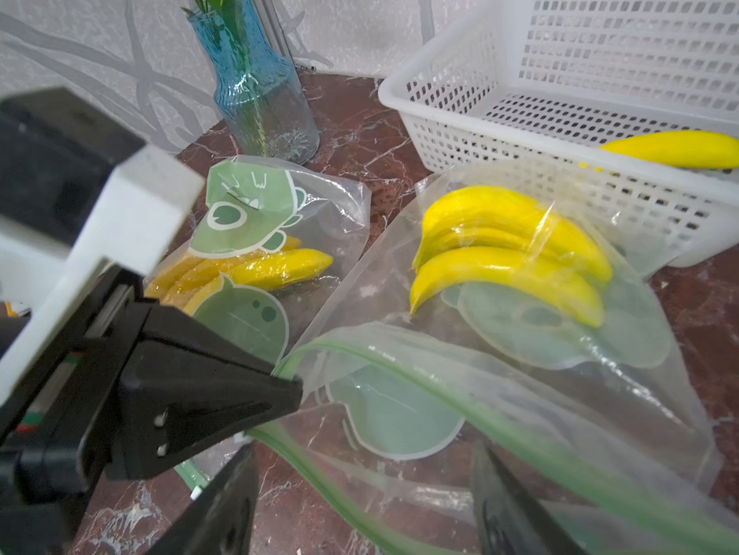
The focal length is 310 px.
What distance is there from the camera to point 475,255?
0.270 metres

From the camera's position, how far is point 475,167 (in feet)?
1.021

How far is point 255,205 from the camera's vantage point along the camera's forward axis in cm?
38.2

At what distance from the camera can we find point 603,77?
1.246ft

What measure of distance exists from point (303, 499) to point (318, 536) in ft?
0.082

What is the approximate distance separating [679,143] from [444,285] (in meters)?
0.252

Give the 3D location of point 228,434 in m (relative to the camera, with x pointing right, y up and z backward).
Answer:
(-0.072, -0.075, -0.157)

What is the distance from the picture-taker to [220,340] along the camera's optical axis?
0.154 m

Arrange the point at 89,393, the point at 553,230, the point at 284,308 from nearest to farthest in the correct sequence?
the point at 89,393 → the point at 553,230 → the point at 284,308

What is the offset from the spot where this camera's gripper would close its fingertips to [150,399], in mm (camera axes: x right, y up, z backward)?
(-85, 6, -27)

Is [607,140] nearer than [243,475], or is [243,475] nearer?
[243,475]

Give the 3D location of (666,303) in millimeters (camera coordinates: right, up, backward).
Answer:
(238, -19, -255)

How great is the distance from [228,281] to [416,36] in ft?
1.634

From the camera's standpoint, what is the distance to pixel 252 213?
368mm

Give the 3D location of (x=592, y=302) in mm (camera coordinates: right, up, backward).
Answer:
(171, -18, -244)

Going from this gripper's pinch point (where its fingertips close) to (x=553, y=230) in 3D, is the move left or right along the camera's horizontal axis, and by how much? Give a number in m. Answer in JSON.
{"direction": "right", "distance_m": 0.148}

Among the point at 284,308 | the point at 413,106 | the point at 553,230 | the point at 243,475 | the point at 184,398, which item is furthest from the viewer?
the point at 284,308

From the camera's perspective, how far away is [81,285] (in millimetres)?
92

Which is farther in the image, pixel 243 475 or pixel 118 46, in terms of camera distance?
pixel 118 46

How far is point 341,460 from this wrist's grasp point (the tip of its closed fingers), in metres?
0.172

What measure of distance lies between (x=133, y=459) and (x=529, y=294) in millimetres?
274

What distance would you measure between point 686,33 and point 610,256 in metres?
0.256

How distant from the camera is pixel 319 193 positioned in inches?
13.63

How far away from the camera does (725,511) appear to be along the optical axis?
0.177m

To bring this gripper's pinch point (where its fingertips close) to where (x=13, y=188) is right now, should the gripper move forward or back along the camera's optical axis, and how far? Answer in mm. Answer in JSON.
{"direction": "back", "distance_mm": 17}

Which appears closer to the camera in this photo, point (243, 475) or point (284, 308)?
point (243, 475)

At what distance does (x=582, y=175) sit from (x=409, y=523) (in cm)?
26.9
